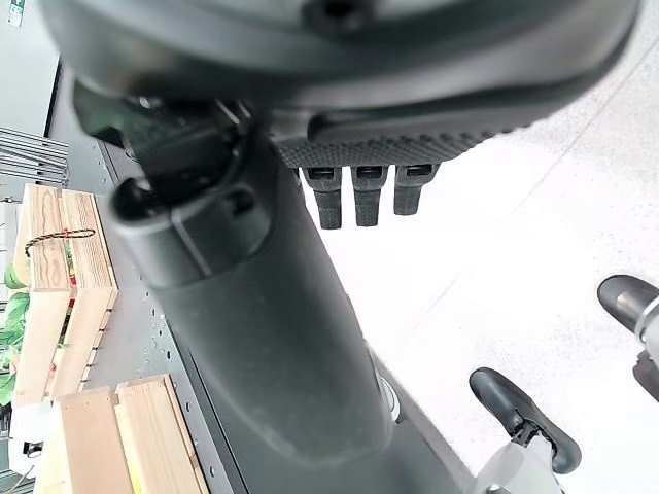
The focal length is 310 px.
Quick sanity check: the spot at (365,109) more than 3 inches out from the camera?
[A] Yes [B] No
B
Which is closer to the camera if you compare the spot at (501,308) and the spot at (269,286)?
[A] the spot at (269,286) [B] the spot at (501,308)
A
Check which of the spot at (618,339) and the spot at (573,19) is farther from the camera.
[A] the spot at (618,339) [B] the spot at (573,19)
A
Of the spot at (120,347) and the spot at (623,61), which sits deeper in the scene?
[A] the spot at (623,61) [B] the spot at (120,347)
B
Between the spot at (120,347) and the spot at (623,61), what's the distance?
[A] 88.8 inches [B] 40.8 inches
B
